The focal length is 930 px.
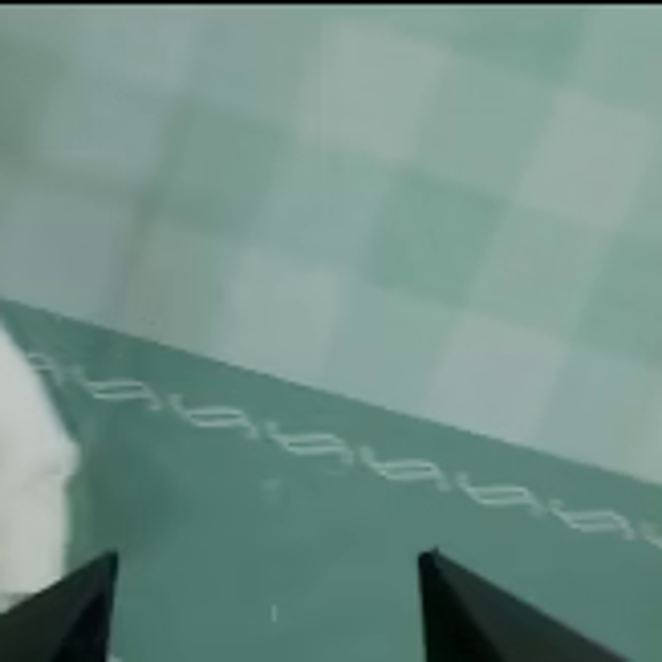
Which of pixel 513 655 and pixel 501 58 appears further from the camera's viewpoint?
pixel 501 58

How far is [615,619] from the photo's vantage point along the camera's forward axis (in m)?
0.35

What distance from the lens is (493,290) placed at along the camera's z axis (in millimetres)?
335

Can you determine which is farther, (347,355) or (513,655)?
(347,355)

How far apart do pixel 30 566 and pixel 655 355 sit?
232mm

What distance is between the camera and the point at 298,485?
33.3cm

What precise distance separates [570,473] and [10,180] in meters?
0.22

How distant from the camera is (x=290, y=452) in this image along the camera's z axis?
332mm

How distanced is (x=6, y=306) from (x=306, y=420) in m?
0.11

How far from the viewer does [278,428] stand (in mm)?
332

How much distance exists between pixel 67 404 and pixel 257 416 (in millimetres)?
68

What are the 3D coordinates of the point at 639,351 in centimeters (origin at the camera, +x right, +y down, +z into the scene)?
(11.0, 0.8, 34.2)

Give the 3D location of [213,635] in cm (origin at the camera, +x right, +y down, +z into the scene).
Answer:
(-4.3, 11.1, 33.0)

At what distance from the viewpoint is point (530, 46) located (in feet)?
1.08

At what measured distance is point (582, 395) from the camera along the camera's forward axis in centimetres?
34.1

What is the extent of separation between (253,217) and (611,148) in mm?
125

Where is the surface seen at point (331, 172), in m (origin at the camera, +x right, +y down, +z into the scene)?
(0.000, -0.054, 0.326)

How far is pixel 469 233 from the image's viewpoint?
33.2cm

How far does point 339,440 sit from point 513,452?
0.207ft

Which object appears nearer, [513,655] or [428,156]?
[513,655]

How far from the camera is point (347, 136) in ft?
1.07
